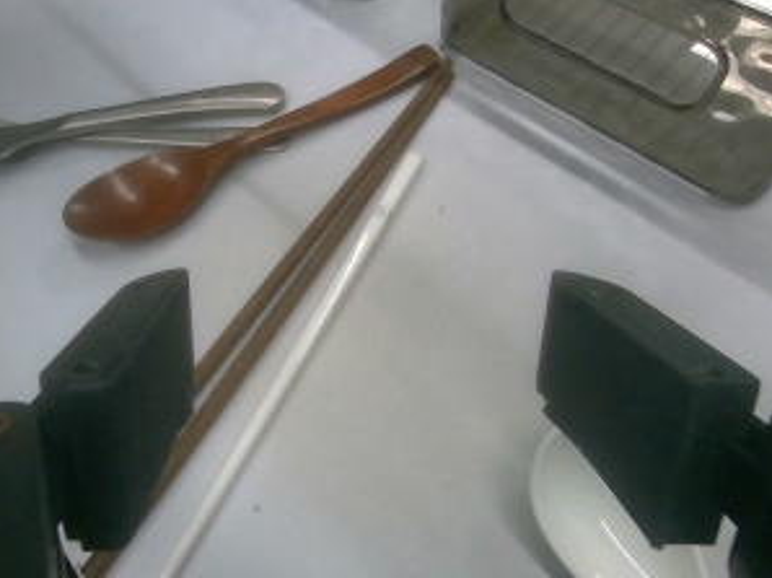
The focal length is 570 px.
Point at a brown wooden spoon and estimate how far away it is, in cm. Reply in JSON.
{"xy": [146, 195], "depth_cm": 23.8}
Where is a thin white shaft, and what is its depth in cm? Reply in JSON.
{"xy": [410, 167], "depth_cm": 24.2}
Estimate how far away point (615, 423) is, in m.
0.081
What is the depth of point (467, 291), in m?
0.216
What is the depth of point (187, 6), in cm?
31.3
